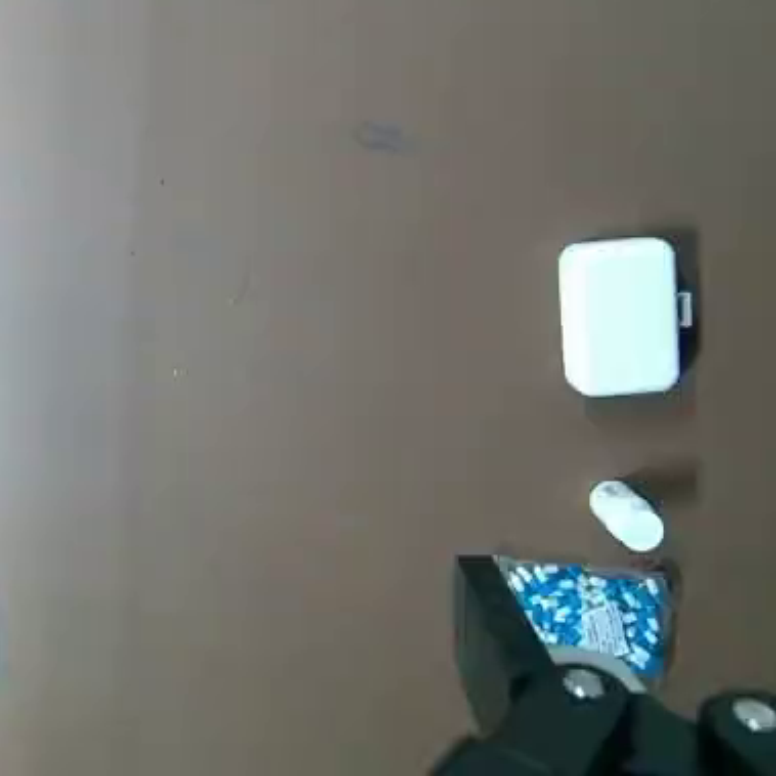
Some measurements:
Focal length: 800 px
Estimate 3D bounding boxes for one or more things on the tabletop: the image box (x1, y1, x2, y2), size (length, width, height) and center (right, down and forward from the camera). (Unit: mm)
white square box: [559, 238, 688, 397]; [107, 77, 39]; [159, -54, 587] mm
small white cylinder: [590, 481, 665, 553]; [31, 31, 58]; [165, 87, 611] mm

